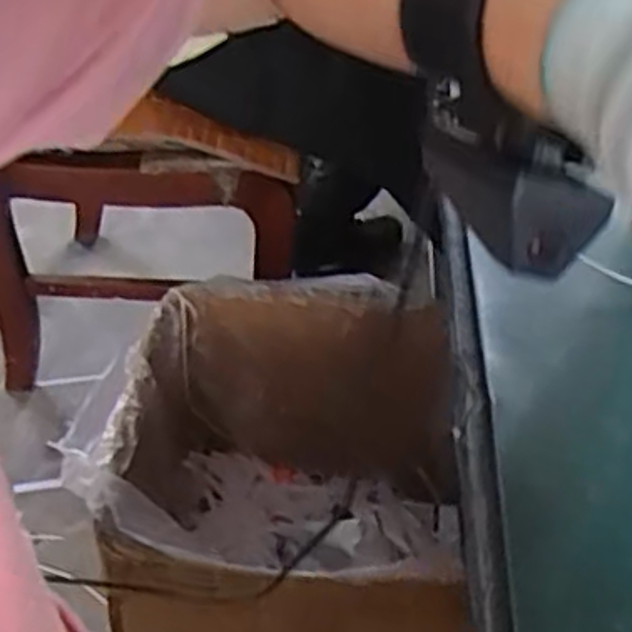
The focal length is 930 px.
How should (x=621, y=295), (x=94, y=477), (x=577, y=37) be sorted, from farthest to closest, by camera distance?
(x=94, y=477) > (x=621, y=295) > (x=577, y=37)

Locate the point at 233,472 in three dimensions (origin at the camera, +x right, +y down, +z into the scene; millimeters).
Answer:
(-105, 199, 1177)

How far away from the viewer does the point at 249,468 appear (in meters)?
1.182

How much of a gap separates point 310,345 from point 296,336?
0.020 m

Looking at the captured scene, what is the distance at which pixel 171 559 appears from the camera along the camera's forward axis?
0.762 meters

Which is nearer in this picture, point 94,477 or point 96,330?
point 94,477

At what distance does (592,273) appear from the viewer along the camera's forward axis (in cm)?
54.3

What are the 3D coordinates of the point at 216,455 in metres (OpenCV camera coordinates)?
(-0.127, 0.179, 1.192)

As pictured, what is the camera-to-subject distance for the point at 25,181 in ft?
4.053

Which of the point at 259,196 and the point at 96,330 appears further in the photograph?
the point at 96,330

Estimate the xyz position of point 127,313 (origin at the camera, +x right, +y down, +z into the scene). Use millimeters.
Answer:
(-306, -3, 1527)

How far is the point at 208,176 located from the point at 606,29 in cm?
102.5

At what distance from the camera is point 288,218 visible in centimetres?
122.7

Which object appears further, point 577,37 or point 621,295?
point 621,295

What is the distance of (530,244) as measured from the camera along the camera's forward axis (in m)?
0.264

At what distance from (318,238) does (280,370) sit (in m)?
0.707

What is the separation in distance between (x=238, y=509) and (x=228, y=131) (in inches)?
18.57

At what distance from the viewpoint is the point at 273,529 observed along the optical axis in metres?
1.093

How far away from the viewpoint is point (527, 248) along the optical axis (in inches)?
10.44

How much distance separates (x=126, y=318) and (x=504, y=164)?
1314 mm

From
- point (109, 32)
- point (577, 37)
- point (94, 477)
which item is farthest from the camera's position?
point (94, 477)

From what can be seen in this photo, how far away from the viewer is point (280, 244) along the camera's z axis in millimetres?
1247

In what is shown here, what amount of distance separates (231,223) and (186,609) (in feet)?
3.619
